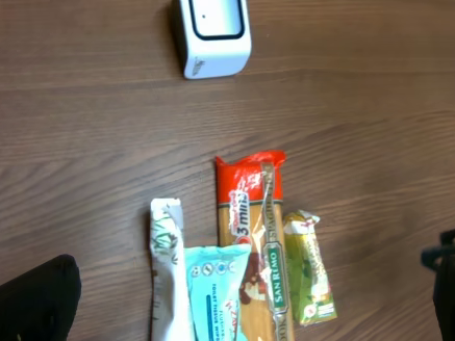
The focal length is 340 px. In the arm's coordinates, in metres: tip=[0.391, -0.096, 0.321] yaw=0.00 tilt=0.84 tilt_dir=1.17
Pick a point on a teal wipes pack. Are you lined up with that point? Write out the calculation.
Teal wipes pack: at (216, 263)
Where the gripper would land if lowered vertically: (135, 261)
Error right in the image ≈ 0.084 m
Error up in the image ≈ -0.002 m
Image right, in the arm's axes = (cos(yaw), sin(yaw)) = (cos(0.00), sin(0.00)) = (1.000, 0.000)
Image up, in the arm's axes = (-sin(yaw), cos(yaw)) = (0.000, 1.000)
Move = error right × image right + error up × image up = 0.084 × (1.000, 0.000) + (-0.002) × (0.000, 1.000) = (0.084, -0.002) m
New position = tip + move = (0.391, -0.096) + (0.084, -0.002) = (0.475, -0.098) m
Distance to move = √(0.084² + (-0.002)²) = 0.084 m
Lined up (within 0.02 m)? 0.084 ≥ 0.02, so no
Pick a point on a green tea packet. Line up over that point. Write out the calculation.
Green tea packet: at (310, 294)
Where the gripper would land if lowered vertically: (135, 261)
Error right in the image ≈ 0.201 m
Error up in the image ≈ -0.038 m
Image right, in the arm's axes = (cos(yaw), sin(yaw)) = (cos(0.00), sin(0.00)) = (1.000, 0.000)
Image up, in the arm's axes = (-sin(yaw), cos(yaw)) = (0.000, 1.000)
Move = error right × image right + error up × image up = 0.201 × (1.000, 0.000) + (-0.038) × (0.000, 1.000) = (0.201, -0.038) m
New position = tip + move = (0.391, -0.096) + (0.201, -0.038) = (0.592, -0.134) m
Distance to move = √(0.201² + (-0.038)²) = 0.205 m
Already lined up (within 0.02 m)? 0.205 ≥ 0.02, so no
